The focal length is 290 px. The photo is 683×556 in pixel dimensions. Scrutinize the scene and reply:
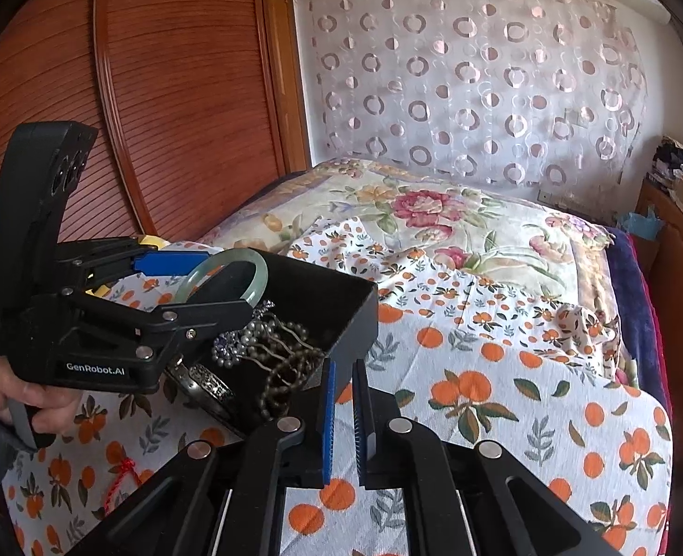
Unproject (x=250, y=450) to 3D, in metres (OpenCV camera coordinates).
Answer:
(-0.024, 0.044, 0.062)

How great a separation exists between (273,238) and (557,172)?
174.4 centimetres

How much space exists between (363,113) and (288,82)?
0.60 m

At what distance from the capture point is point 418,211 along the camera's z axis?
0.96m

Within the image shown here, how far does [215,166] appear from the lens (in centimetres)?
95.3

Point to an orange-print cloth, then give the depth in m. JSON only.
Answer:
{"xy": [509, 404], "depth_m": 0.162}

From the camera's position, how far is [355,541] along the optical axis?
0.355 feet

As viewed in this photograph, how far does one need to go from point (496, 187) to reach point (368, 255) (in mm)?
1440

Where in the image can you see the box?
[346, 319]

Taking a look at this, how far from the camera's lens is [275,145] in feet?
3.92

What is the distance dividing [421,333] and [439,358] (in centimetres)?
2.8

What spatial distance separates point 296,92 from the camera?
1.85 meters

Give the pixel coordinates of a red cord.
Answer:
[121, 478]

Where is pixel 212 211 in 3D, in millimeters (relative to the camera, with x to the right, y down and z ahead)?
(-490, -259, 1004)

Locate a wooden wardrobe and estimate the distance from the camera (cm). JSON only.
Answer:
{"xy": [159, 98], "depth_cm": 64.6}

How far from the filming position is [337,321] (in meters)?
0.21

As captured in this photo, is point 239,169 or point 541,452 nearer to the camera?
point 541,452

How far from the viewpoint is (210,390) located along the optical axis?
144 millimetres

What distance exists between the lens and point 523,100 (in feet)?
4.03

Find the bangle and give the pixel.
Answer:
(260,265)

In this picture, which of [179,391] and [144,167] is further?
[144,167]

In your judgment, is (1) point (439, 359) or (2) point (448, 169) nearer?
(1) point (439, 359)
